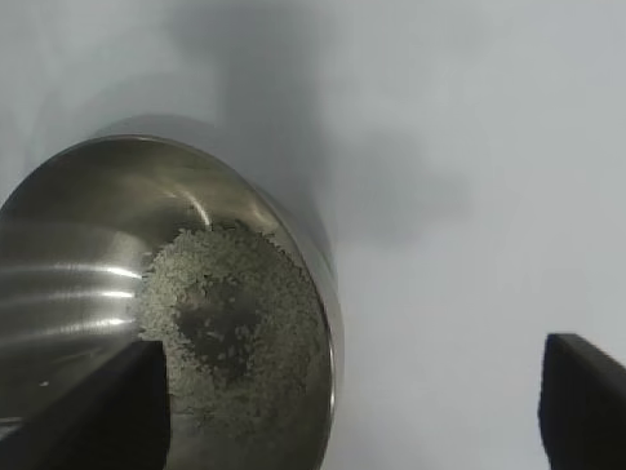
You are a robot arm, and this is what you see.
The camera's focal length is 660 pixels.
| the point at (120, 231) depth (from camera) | 0.380 m |
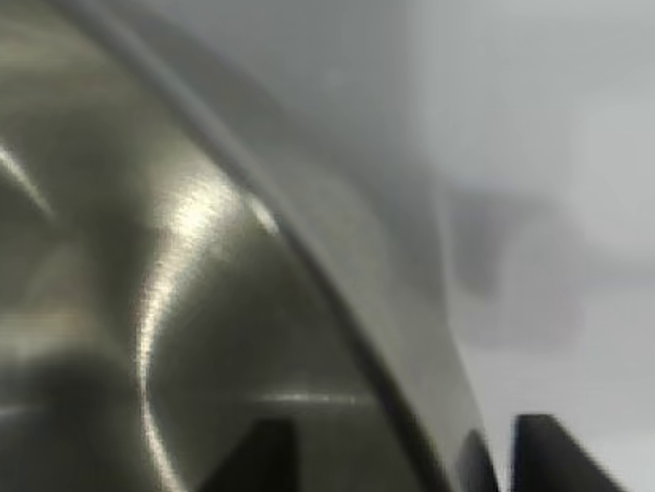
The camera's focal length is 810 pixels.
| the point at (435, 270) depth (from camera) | 0.162 m |
